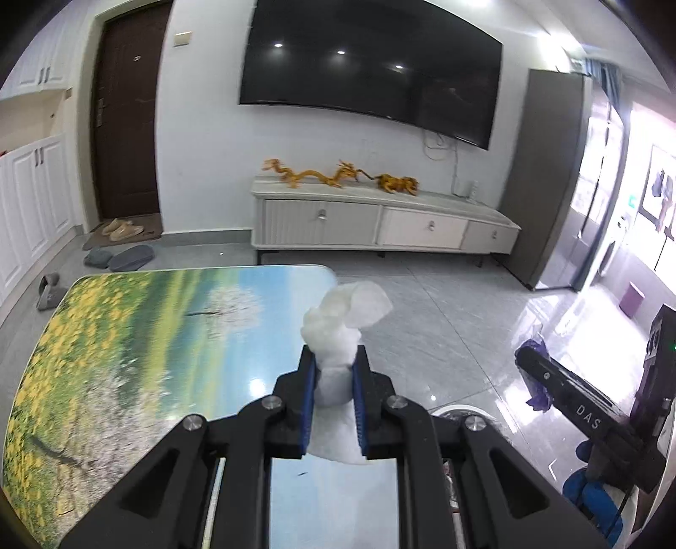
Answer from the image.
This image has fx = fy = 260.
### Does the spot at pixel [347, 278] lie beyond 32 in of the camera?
yes

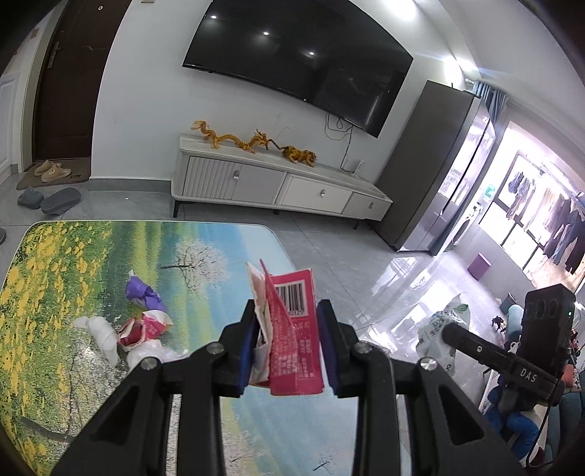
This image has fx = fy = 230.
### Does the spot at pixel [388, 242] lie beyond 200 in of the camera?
no

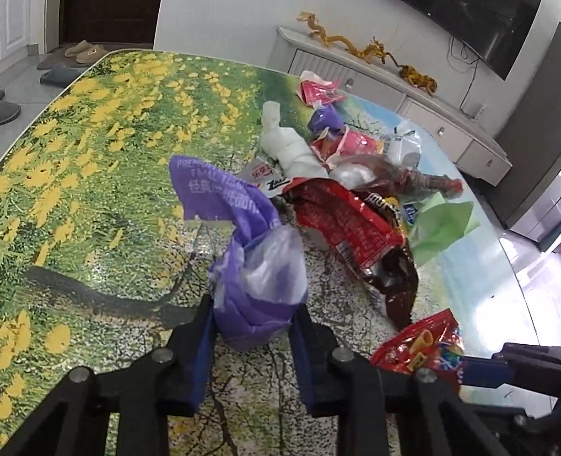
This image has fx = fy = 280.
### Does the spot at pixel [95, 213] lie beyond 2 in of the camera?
yes

